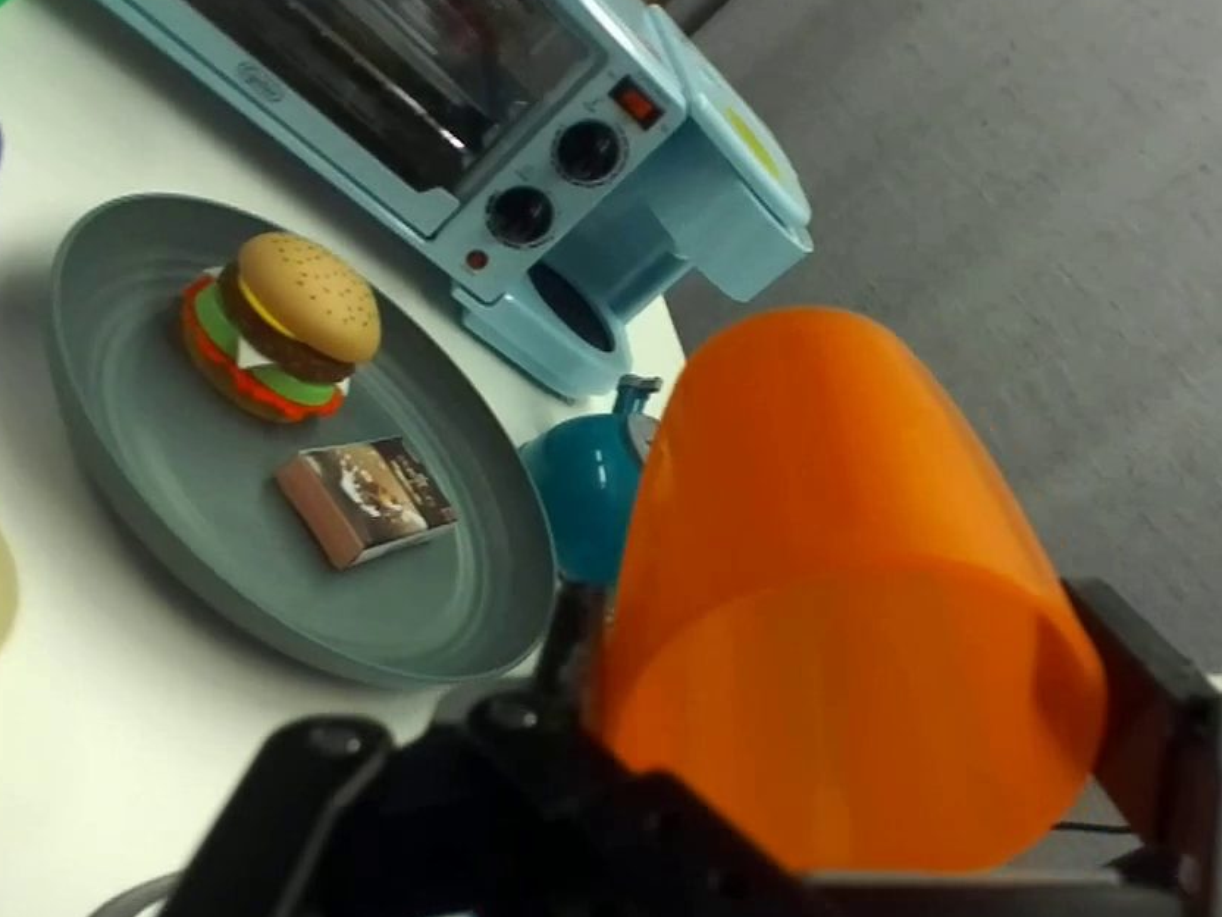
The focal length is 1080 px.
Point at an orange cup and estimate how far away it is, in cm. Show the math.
Location: (820, 460)
Edges: (625, 543), (1100, 660)
Apparent size = sqrt((1100 - 625)^2 + (660 - 543)^2) = 489 px
Real size ≈ 6.8 cm
Distance = focal length * real size / apparent size = 1080 * 6.8 / 489 = 15.0 cm
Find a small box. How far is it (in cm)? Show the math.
Location: (366, 498)
Edges: (332, 446), (398, 547)
Apparent size = sqrt((398 - 332)^2 + (547 - 446)^2) = 121 px
Real size ≈ 5.0 cm
Distance = focal length * real size / apparent size = 1080 * 5.0 / 121 = 44.6 cm
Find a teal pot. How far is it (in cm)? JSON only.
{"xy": [585, 491], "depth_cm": 59.6}
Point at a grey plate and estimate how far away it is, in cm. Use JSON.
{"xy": [160, 446], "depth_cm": 40.4}
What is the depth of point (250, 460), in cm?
43.6
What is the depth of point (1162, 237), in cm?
117.6
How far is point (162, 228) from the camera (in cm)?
45.1
